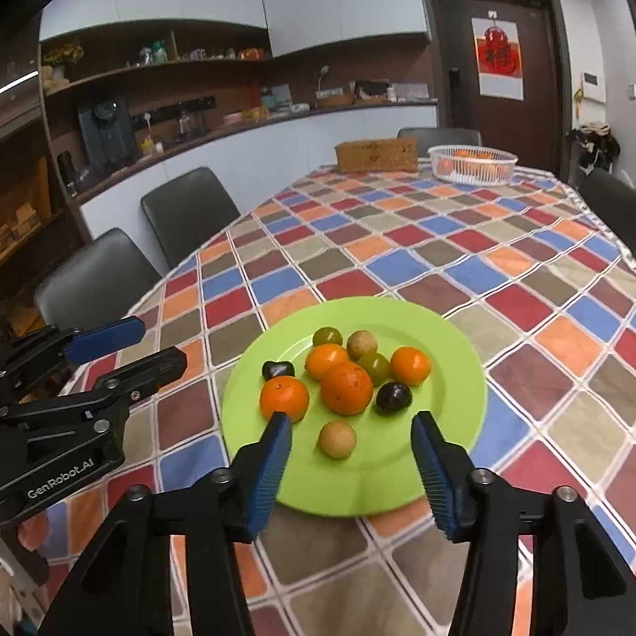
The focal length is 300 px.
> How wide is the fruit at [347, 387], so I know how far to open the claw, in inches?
1.6
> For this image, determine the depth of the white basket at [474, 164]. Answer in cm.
64.7
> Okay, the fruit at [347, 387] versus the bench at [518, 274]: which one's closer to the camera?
fruit
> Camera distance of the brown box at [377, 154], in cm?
81.1
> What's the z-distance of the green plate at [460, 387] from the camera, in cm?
22.8
